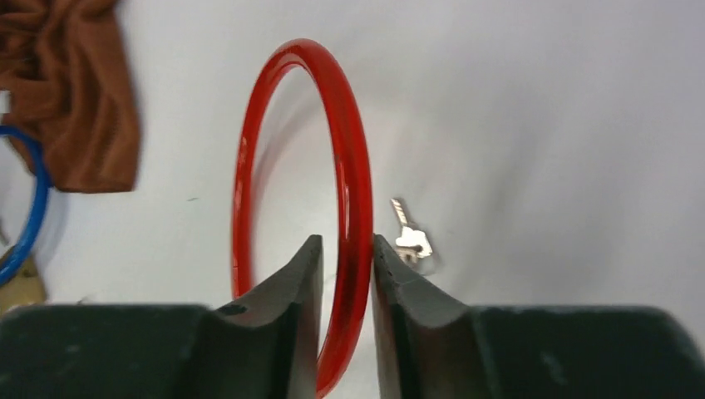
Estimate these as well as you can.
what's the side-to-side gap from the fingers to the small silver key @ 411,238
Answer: 0.041 metres to the right.
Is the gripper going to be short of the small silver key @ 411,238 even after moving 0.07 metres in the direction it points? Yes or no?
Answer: No.
